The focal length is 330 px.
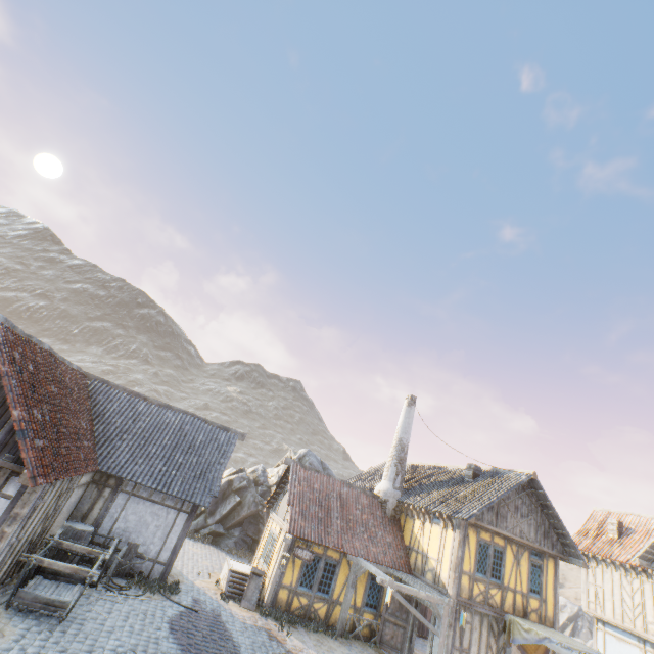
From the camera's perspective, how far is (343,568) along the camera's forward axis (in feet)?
49.1

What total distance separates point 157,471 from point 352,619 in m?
10.7

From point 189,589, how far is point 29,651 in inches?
270

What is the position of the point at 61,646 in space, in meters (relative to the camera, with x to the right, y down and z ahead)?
(-6.08, 7.32, 7.49)

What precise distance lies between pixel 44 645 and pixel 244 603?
7707 mm

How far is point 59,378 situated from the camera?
36.4 feet

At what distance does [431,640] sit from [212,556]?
11.5 meters

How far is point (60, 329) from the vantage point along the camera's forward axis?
260 ft

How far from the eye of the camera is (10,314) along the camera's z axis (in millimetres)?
73312

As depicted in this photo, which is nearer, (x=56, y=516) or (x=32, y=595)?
(x=32, y=595)

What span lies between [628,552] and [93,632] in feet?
83.4

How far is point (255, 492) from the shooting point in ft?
75.7

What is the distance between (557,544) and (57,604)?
64.0ft

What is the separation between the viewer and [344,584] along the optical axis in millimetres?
14742

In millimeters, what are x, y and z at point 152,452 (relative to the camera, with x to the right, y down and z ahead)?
(-7193, 5168, 13500)

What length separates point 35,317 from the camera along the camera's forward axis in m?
77.1

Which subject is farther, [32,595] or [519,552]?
[519,552]

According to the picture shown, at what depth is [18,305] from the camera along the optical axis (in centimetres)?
7600

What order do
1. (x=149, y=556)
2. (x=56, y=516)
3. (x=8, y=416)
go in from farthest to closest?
(x=149, y=556) → (x=56, y=516) → (x=8, y=416)

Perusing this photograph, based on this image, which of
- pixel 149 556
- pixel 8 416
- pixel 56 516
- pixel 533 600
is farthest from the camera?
pixel 533 600

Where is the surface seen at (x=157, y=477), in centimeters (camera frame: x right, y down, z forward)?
(-661, 589, 1277)

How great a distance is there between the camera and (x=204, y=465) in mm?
14148

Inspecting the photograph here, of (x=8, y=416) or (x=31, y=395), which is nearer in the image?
(x=8, y=416)
